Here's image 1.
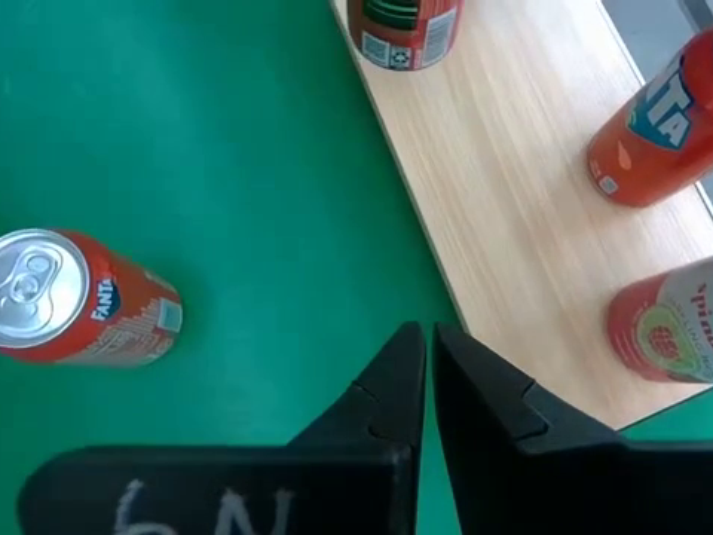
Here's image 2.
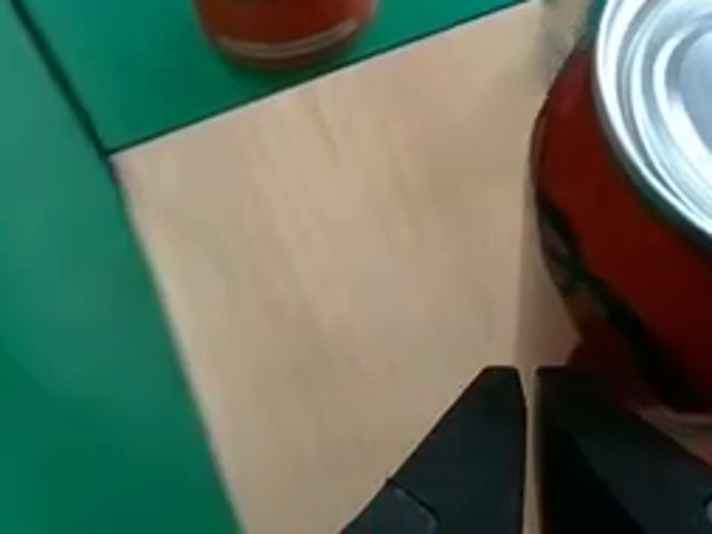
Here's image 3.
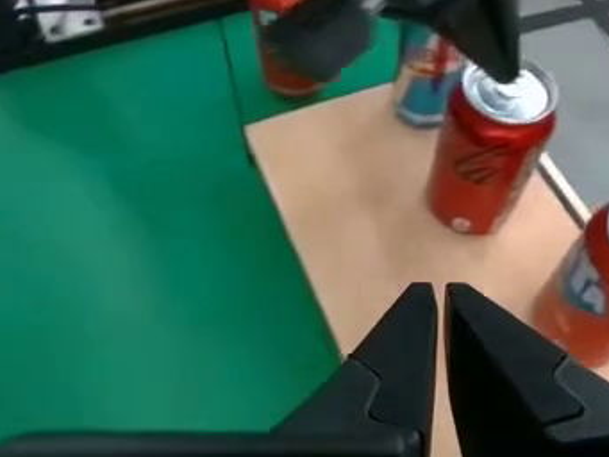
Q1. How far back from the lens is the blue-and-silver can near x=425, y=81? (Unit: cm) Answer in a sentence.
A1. It's roughly 40.9 centimetres from the lens.

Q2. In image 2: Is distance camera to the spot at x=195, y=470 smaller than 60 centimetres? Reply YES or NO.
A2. YES

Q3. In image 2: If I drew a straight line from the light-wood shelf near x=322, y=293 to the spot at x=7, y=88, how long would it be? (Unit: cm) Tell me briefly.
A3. Looks like 17.6 centimetres.

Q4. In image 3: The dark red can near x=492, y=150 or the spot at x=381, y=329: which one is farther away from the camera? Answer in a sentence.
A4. The dark red can near x=492, y=150 is more distant.

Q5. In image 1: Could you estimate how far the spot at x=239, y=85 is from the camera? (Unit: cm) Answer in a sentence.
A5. It's 38.6 centimetres away.

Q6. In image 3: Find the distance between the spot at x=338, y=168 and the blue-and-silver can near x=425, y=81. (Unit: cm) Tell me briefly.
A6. approx 9.2 centimetres

